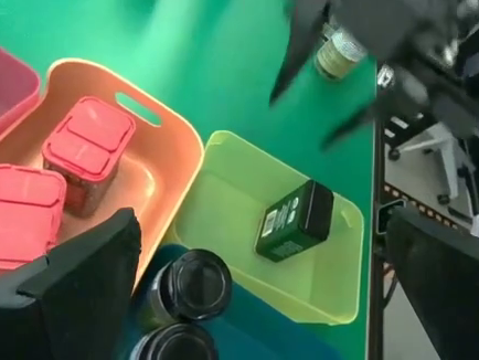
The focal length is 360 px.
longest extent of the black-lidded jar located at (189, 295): 2.2 inches
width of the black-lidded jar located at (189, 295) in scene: 1.5 inches
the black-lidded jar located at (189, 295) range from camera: 8.5 inches
